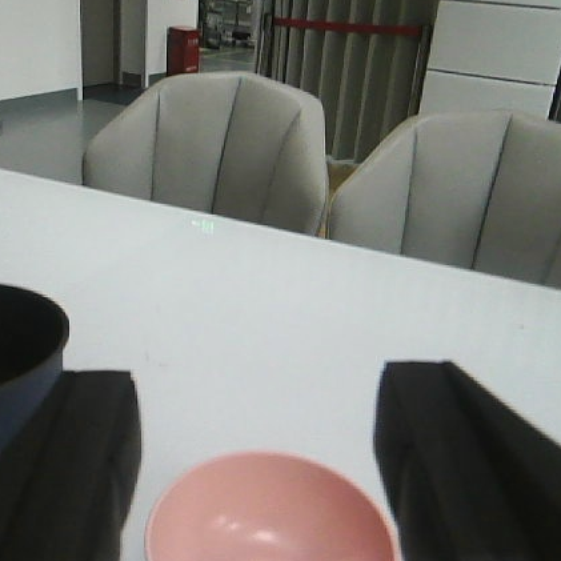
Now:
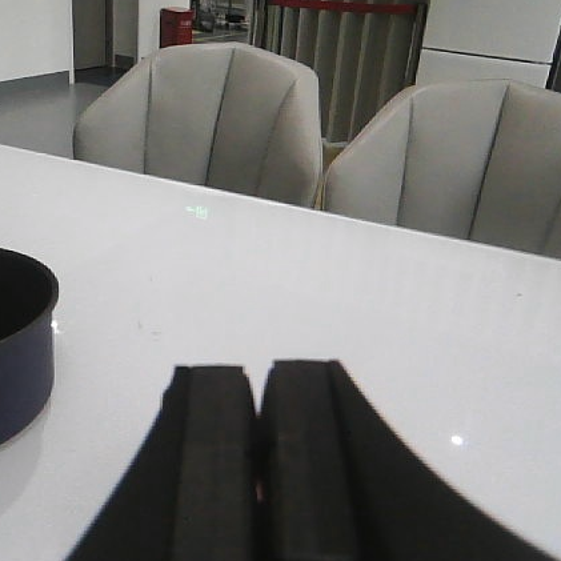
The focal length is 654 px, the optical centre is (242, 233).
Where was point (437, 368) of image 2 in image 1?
hidden
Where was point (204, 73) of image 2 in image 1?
[211, 103]
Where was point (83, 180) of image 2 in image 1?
[92, 208]
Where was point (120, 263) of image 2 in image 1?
[128, 294]
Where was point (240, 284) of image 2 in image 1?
[246, 316]
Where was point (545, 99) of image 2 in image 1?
[547, 130]
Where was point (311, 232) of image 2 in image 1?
[315, 262]
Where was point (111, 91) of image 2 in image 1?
[119, 119]
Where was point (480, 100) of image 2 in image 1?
[483, 130]
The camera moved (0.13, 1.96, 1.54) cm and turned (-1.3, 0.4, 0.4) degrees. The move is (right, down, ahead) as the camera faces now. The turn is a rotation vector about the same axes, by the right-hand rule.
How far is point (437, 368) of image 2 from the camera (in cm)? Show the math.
Same point in image 1: hidden, so can't triangulate
Depth by eye: about 58.0 cm
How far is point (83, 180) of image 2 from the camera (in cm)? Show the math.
Same point in image 1: (92, 208)
Lens distortion: small
Without the rotation = (92, 208) rotated by (1.3, -0.4, -0.4) degrees = (87, 194)
Parallax in y = 194 - 180 = 14 px
Pixels from centre = 194 - 233 = -39 px
Depth = (focal length * move down - pixels from centre * move ahead) / parallax = (654 * 1.96 - (-39) * 1.54) / 14 = (1281.84 - (-60.06)) / 14 = 1341.9 / 14 = 95.9 cm
